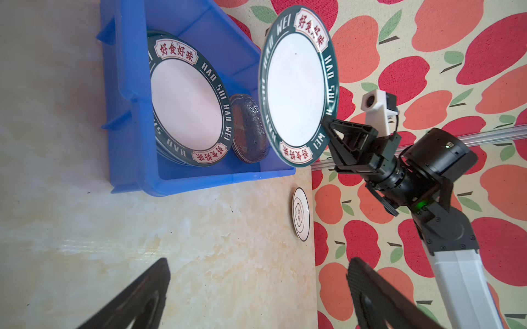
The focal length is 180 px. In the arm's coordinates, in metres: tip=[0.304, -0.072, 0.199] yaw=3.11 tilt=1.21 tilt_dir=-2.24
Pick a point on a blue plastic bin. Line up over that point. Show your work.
Blue plastic bin: at (195, 19)
Where the gripper would land: (99, 255)
Error right in the picture ≈ 0.011 m
Error up in the picture ≈ 0.290 m
Picture right, in the arm's axes = (cos(yaw), sin(yaw)) = (cos(3.11), sin(3.11)) = (-1.000, 0.032)
Picture up, in the arm's axes = (-sin(yaw), cos(yaw)) = (-0.032, -1.000)
Move = error right · picture right + error up · picture up = 0.011 · (-1.000, 0.032) + 0.290 · (-0.032, -1.000) = (-0.020, -0.290) m
Goal = tip + move = (0.304, -0.072) + (-0.020, -0.290) = (0.284, -0.362) m
Distance to move = √((-0.020)² + (-0.290)²) = 0.291 m
Lined up before the move (within 0.02 m)? 0.291 ≥ 0.02, so no
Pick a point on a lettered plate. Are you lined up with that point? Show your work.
Lettered plate: at (193, 118)
Where the gripper would land: (99, 255)
Error right in the picture ≈ 0.067 m
Error up in the picture ≈ 0.184 m
Picture right, in the arm's axes = (cos(yaw), sin(yaw)) = (cos(3.11), sin(3.11)) = (-1.000, 0.032)
Picture up, in the arm's axes = (-sin(yaw), cos(yaw)) = (-0.032, -1.000)
Move = error right · picture right + error up · picture up = 0.067 · (-1.000, 0.032) + 0.184 · (-0.032, -1.000) = (-0.073, -0.182) m
Goal = tip + move = (0.304, -0.072) + (-0.073, -0.182) = (0.231, -0.254) m
Distance to move = √((-0.073)² + (-0.182)²) = 0.196 m
Lined up (within 0.02 m)? 0.196 ≥ 0.02, so no
